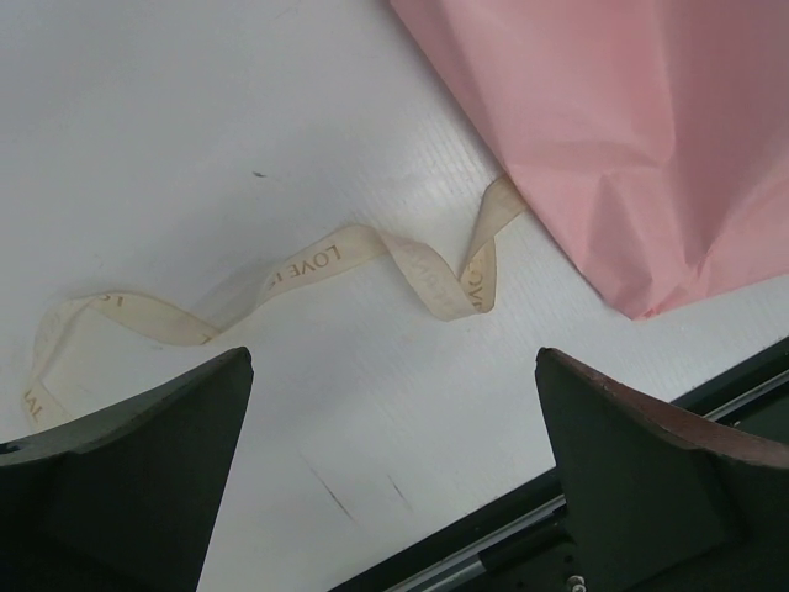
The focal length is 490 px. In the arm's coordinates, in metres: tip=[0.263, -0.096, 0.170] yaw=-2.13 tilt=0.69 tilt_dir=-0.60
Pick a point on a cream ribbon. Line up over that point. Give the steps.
Cream ribbon: pixel (450, 296)
Where the gripper would land: (387, 282)
Error right in the image ≈ 0.040 m
Error up in the image ≈ -0.009 m
Image right, in the arm's axes = (cos(yaw), sin(yaw)) = (cos(-2.13), sin(-2.13)) = (-0.531, -0.848)
Image up, in the arm's axes = (-sin(yaw), cos(yaw)) = (0.848, -0.531)
Move = error right · image right + error up · image up = 0.040 · (-0.531, -0.848) + (-0.009) · (0.848, -0.531) = (-0.029, -0.029) m
Target = tip + move = (0.263, -0.096) + (-0.029, -0.029) = (0.234, -0.125) m
Distance to move = √((-0.029)² + (-0.029)²) = 0.041 m
Lined up before moving (within 0.02 m)? 0.041 ≥ 0.02, so no
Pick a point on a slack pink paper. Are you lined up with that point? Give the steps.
Slack pink paper: pixel (634, 116)
Where the gripper would land: (387, 282)
Error right in the image ≈ 0.143 m
Error up in the image ≈ 0.098 m
Image right, in the arm's axes = (cos(yaw), sin(yaw)) = (cos(-2.13), sin(-2.13)) = (-0.531, -0.848)
Image up, in the arm's axes = (-sin(yaw), cos(yaw)) = (0.848, -0.531)
Move = error right · image right + error up · image up = 0.143 · (-0.531, -0.848) + 0.098 · (0.848, -0.531) = (0.007, -0.173) m
Target = tip + move = (0.263, -0.096) + (0.007, -0.173) = (0.270, -0.269) m
Distance to move = √(0.007² + (-0.173)²) = 0.173 m
Lined up (within 0.02 m)? 0.173 ≥ 0.02, so no
